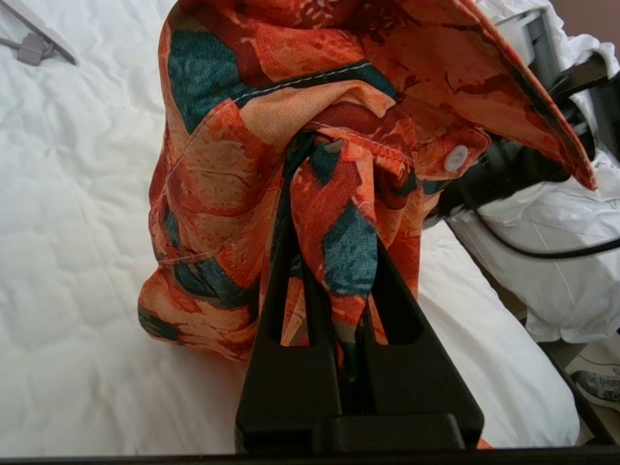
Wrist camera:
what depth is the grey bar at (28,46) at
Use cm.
Approximately 64.0 centimetres
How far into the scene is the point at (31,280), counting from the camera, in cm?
Approximately 41.7 centimetres
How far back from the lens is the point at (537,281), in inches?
Approximately 45.7 inches
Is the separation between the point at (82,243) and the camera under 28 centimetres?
Nope
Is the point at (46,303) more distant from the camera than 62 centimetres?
Nope
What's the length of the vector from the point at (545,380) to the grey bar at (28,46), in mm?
Approximately 952 millimetres
